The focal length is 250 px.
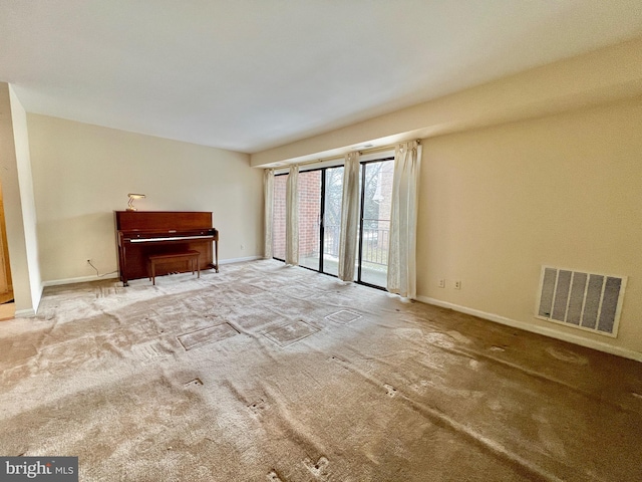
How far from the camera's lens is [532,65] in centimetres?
202

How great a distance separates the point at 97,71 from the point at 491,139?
12.8ft

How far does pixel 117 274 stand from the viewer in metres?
4.19

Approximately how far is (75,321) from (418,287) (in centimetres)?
396

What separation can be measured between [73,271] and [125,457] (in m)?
3.94

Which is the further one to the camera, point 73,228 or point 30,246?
point 73,228

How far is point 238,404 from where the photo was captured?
5.05 feet

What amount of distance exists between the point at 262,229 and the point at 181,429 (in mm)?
4906

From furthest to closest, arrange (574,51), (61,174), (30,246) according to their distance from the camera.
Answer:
(61,174) → (30,246) → (574,51)

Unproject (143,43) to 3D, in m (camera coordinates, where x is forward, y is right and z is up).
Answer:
(1.85, -1.31, 1.46)

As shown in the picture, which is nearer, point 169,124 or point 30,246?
point 30,246

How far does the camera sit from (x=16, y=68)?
220 centimetres

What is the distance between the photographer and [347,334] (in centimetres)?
244

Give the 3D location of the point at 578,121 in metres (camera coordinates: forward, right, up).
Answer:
(2.24, 2.30, 1.07)

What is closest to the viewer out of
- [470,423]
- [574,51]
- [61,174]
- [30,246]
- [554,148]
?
[470,423]

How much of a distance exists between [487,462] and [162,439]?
1.63m

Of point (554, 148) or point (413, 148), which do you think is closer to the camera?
point (554, 148)

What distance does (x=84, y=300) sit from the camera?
10.3 ft

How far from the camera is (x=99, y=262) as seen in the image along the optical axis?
403 centimetres

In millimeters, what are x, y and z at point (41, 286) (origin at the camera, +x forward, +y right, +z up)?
(3438, -3842, -628)

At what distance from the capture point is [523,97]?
213 cm

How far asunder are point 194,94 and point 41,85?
1.48 meters

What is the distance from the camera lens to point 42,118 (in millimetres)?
3449
